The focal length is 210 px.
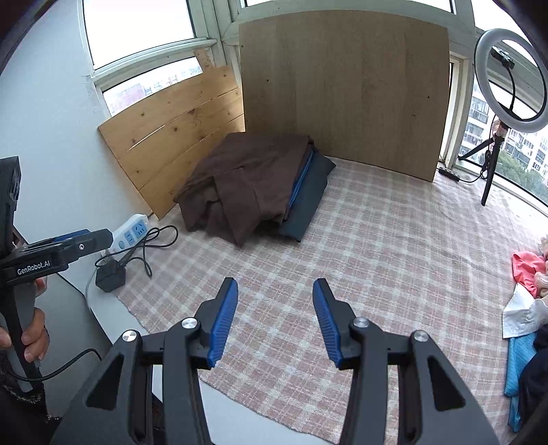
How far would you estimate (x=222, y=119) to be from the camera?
0.552 meters

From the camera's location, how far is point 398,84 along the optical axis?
0.318 meters

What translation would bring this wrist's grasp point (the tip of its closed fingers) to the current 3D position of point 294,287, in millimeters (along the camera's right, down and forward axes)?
(29, 55, 183)

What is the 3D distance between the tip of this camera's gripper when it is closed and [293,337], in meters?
0.176

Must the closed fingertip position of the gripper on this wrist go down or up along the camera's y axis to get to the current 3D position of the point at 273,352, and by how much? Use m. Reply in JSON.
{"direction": "down", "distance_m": 0.133}

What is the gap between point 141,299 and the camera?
32.4 cm

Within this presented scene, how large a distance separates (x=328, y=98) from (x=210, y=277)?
0.465 m

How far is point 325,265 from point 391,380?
0.696ft

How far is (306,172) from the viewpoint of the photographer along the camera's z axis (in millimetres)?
433

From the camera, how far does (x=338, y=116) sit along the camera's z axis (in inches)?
17.27

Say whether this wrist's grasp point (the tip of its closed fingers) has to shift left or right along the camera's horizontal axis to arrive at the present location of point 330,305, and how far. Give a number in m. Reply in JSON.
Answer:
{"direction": "right", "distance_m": 0.025}

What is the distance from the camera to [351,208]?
401 millimetres

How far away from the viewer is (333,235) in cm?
36.6

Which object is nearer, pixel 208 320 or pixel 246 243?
pixel 208 320

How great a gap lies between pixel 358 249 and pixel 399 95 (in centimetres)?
35.1

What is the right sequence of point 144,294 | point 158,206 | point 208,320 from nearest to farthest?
point 208,320 → point 144,294 → point 158,206

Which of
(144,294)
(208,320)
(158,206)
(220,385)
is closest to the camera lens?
(208,320)

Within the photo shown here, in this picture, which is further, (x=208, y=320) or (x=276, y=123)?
(x=276, y=123)

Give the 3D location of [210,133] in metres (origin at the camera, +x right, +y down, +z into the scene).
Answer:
(-0.179, -0.261, 0.531)

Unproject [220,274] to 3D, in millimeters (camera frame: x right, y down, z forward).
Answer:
(-92, 81, 343)

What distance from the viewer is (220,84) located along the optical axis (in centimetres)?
49.8

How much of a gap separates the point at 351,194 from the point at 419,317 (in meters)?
0.282

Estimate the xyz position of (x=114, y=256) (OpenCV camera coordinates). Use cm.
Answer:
(-36.9, 6.9, 37.9)

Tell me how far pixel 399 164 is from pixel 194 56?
2.012ft

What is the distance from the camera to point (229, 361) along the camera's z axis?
0.244 m

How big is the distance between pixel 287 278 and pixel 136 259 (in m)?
0.332
